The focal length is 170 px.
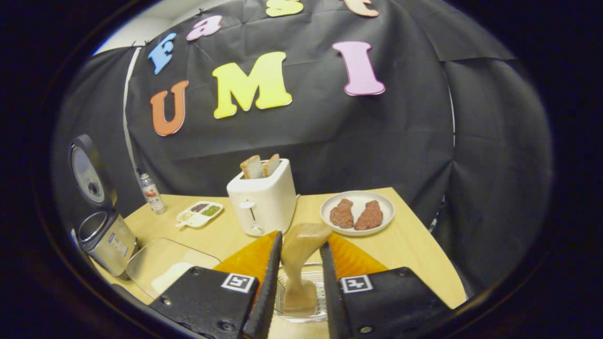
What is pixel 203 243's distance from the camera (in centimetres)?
37.2

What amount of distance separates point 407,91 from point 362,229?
0.644 meters

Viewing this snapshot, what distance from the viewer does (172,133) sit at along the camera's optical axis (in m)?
0.683

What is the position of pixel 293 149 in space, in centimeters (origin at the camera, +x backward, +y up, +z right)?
(-67.2, 9.1, -3.3)

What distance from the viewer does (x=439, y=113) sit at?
542 millimetres

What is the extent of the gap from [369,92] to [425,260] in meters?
0.652

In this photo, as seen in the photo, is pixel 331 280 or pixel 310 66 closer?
pixel 331 280

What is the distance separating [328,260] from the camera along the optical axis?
97mm

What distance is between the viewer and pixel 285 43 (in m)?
0.550

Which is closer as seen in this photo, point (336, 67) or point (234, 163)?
point (336, 67)

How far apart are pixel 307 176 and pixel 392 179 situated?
0.381 m

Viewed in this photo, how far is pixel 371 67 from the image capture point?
1.741 feet

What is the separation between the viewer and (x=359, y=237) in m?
0.360

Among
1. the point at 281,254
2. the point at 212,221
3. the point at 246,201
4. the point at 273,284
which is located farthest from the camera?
the point at 212,221

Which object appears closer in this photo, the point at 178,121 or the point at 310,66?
the point at 310,66

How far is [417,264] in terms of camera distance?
8.78 inches

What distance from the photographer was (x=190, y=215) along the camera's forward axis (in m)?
0.502

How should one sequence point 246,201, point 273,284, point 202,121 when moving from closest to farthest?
1. point 273,284
2. point 246,201
3. point 202,121

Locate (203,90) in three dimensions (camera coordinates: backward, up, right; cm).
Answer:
(-62.2, 42.8, -47.1)

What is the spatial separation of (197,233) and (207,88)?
704 millimetres

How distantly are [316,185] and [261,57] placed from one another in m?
0.698

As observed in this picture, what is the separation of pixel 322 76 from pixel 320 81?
0.029 m

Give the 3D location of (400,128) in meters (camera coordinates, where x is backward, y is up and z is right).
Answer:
(-0.598, 0.195, 0.415)
